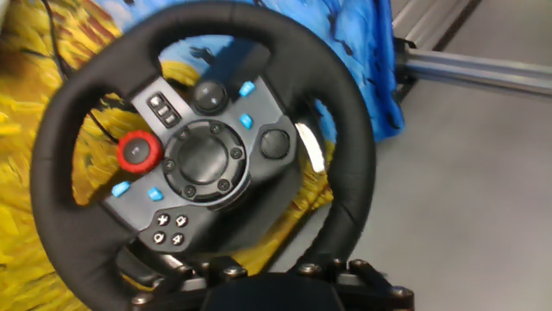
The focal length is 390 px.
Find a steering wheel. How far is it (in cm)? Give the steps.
Location: (217, 137)
Opposite edges: (31, 183), (366, 109)
Size in the image = sqrt((366 - 31)^2 + (183 - 109)^2) = 343 px
Actual size: about 26.7 cm
Depth = focal length * actual size / size in the image = 390 * 26.7 / 343 = 30.4 cm
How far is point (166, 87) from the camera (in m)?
0.335
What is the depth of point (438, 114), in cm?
79.6
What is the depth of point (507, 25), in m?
0.840
